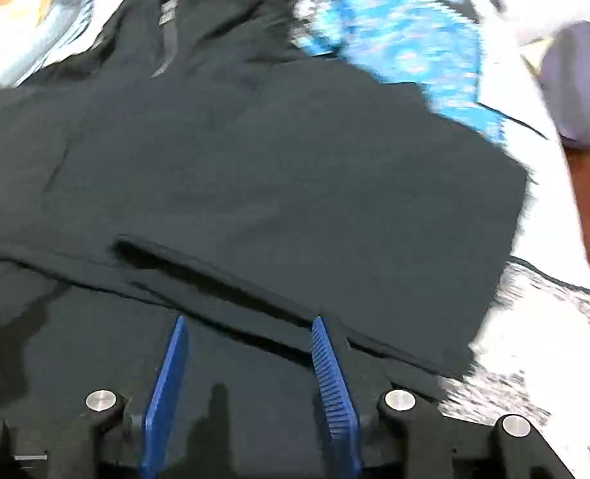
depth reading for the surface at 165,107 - 284 millimetres
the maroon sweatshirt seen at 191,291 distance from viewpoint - can't see any maroon sweatshirt
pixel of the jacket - 257,162
